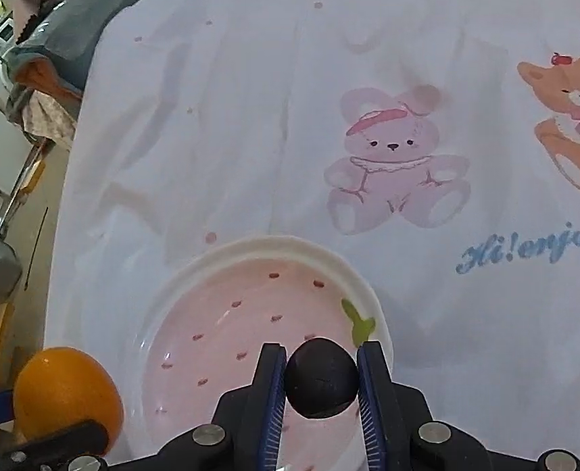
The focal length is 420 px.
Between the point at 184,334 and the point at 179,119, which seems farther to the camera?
the point at 179,119

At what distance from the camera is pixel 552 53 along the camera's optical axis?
0.275 metres

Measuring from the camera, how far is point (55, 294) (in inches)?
16.19

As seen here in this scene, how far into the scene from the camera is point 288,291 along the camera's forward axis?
0.293m

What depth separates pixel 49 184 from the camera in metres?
1.936

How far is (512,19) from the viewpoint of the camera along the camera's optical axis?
0.311m

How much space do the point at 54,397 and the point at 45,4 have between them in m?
0.827

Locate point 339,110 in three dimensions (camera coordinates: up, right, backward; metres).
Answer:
(0.111, 0.043, -0.357)

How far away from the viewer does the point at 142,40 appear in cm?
46.8

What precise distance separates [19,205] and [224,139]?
223.2 cm

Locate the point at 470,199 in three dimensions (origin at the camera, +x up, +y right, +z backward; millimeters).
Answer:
(24, 118, -256)

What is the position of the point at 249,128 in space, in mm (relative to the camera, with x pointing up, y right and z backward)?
(103, -40, -392)

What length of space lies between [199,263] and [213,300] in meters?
0.031

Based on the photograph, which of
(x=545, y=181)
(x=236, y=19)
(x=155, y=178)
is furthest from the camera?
(x=236, y=19)

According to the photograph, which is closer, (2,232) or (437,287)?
(437,287)

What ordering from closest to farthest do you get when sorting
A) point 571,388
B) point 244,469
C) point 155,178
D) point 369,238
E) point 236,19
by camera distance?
point 244,469 → point 571,388 → point 369,238 → point 155,178 → point 236,19

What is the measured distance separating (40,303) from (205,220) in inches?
55.28

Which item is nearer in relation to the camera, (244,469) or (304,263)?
(244,469)

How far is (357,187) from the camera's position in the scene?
30.9 cm

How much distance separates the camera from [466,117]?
29.0 centimetres

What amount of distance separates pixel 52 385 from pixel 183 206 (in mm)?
234

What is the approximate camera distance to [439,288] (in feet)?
0.781

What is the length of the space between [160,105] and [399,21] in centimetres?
27.8
